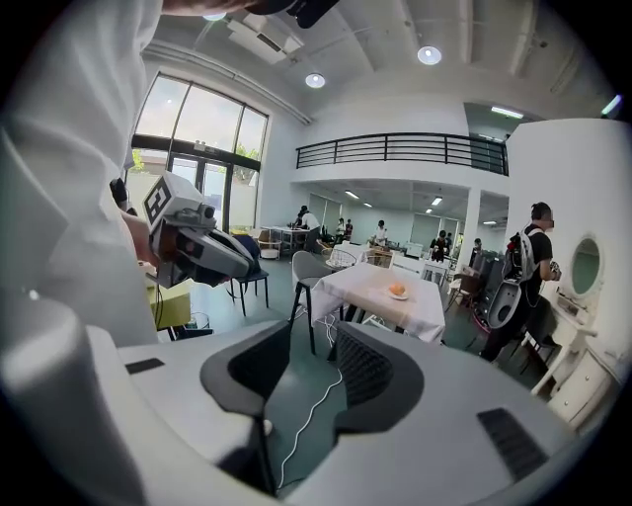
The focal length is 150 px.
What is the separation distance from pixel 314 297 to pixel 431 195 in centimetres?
501.4

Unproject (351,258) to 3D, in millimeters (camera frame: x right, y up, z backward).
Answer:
(640, -157, -2618)

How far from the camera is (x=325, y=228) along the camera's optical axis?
22.570 ft

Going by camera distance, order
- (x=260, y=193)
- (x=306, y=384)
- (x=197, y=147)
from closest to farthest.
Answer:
(x=306, y=384) < (x=197, y=147) < (x=260, y=193)

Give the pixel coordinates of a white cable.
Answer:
[304,426]

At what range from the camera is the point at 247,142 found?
373.7 centimetres

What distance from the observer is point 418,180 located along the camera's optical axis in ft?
9.569

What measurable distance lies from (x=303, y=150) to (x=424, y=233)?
603.0 cm

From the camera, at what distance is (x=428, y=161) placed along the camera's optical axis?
2.711m

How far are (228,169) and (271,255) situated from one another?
106.49 inches

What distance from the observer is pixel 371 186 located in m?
4.606

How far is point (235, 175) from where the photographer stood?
3.789m

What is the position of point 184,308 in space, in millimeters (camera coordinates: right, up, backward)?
(-623, -282, -549)

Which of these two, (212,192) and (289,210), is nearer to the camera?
(212,192)

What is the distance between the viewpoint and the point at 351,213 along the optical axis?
6.629m

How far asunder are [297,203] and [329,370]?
215.39 inches

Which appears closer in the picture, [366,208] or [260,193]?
[260,193]

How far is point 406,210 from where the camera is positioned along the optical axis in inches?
228.02
